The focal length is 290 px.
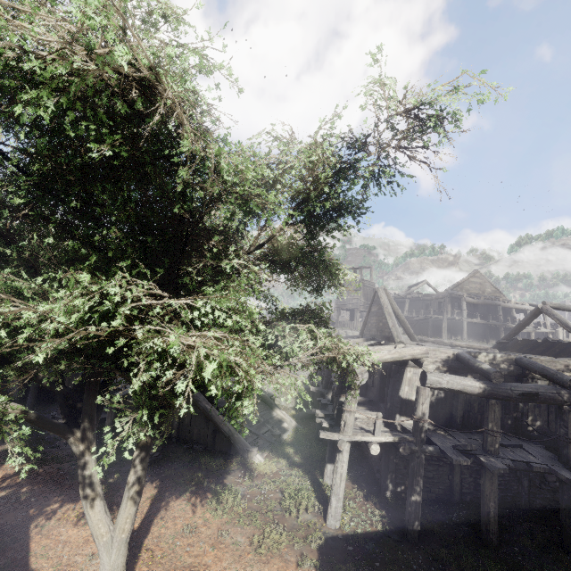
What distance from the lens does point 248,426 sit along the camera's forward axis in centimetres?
1503

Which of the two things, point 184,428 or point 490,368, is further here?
point 184,428

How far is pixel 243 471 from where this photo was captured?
39.4 ft

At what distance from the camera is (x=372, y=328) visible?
17.6 metres

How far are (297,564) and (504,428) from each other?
9149 millimetres

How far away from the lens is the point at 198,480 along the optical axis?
36.9ft

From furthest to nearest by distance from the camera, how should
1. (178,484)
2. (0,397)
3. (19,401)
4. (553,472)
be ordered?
(19,401)
(178,484)
(553,472)
(0,397)

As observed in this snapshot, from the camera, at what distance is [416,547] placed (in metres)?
8.49

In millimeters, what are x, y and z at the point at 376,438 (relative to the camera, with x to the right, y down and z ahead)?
(2979, 5033, 9391)

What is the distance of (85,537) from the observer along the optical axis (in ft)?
27.0

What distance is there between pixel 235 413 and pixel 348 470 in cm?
954

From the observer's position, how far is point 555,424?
36.4 ft

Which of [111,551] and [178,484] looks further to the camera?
[178,484]

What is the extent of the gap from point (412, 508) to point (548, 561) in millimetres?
3790

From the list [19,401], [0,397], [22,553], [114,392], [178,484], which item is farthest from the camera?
[19,401]

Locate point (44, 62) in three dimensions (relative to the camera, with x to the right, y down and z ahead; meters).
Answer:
(-2.45, -2.27, 2.90)

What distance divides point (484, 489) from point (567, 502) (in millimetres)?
2408

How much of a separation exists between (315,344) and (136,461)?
17.1 feet

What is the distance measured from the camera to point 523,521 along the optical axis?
9891mm

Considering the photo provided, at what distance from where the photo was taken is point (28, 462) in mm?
12148

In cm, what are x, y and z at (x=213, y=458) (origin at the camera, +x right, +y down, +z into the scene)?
(-336, 807, 1335)

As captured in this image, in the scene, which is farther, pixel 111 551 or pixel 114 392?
pixel 114 392

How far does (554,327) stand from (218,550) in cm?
4430
